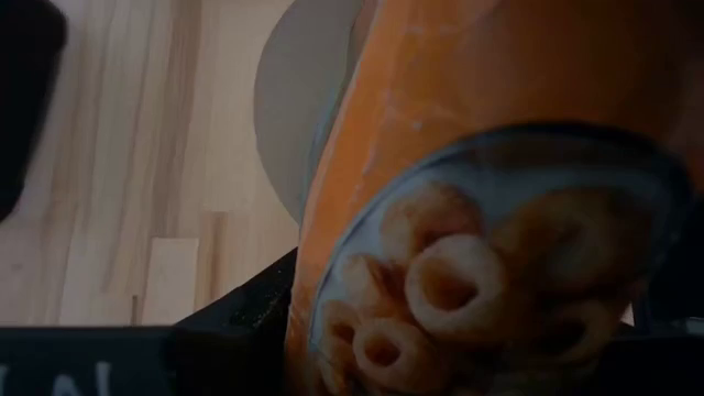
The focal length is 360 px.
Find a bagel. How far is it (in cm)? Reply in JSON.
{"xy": [436, 212], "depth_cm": 5.1}
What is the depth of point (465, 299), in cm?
5.1
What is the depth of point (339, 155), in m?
0.06
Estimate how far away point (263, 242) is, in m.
0.34
